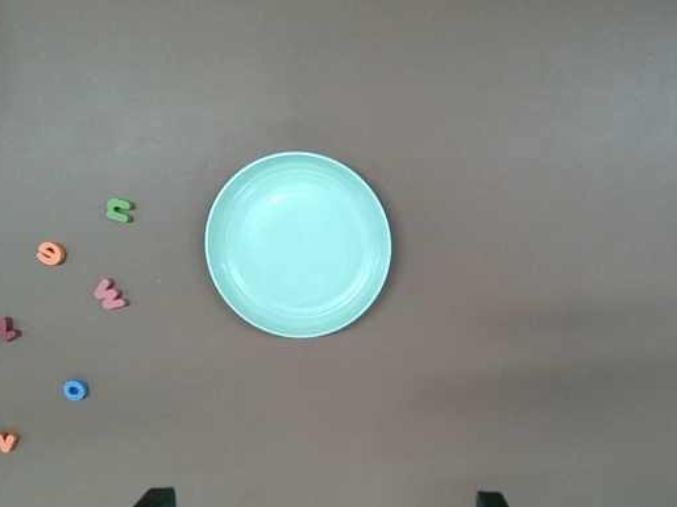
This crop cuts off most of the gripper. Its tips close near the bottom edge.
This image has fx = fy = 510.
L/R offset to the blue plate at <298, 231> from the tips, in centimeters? 5.8 centimeters to the left or so.
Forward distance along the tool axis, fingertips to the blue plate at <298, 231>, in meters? About 0.414 meters along the axis.
